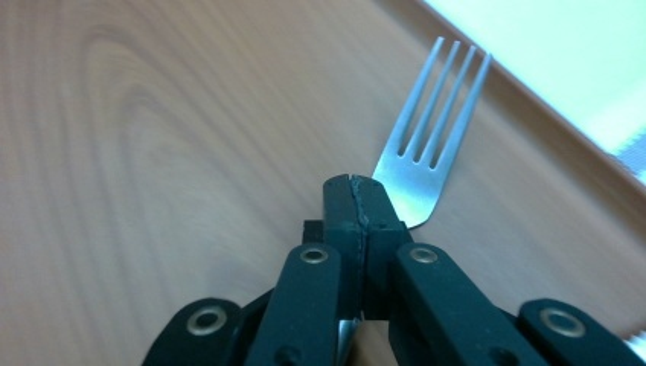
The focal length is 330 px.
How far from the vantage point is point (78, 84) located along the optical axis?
14.8 cm

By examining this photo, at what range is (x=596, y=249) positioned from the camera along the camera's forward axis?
10.5 cm

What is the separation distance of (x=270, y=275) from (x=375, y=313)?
4.4cm

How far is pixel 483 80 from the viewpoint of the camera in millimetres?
128

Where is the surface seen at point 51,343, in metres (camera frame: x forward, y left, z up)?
(0.108, 0.089, -0.053)

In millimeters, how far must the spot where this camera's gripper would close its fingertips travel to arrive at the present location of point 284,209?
24

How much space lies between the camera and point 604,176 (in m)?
0.108

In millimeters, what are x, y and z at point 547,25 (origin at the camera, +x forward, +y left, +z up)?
(147, -102, 71)

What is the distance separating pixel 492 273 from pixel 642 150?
0.255 feet

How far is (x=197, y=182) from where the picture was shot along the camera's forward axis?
0.412ft

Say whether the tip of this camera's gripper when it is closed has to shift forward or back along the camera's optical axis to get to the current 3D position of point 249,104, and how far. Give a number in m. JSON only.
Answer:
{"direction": "forward", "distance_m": 0.025}

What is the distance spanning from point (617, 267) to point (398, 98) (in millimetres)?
92

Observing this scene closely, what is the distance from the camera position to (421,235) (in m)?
0.111

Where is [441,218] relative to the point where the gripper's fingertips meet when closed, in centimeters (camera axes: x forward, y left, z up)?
(0.1, -3.2, -0.4)

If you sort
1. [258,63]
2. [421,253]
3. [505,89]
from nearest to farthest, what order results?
[421,253]
[505,89]
[258,63]

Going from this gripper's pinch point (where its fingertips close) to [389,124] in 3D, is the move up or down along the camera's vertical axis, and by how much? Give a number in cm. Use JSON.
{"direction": "up", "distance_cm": 3.1}

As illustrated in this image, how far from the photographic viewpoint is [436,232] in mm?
112

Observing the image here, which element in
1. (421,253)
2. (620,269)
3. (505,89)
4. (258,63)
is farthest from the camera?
(258,63)

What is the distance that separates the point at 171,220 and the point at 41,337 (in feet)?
0.180

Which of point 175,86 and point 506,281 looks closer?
point 506,281

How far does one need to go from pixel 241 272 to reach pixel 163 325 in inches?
1.17

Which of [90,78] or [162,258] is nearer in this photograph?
[162,258]

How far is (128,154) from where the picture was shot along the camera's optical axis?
0.434 ft

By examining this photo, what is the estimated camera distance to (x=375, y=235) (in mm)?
76

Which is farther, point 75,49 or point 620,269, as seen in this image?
point 75,49

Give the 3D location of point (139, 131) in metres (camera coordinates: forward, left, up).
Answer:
(0.136, 0.075, 0.021)

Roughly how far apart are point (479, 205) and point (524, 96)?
44 mm
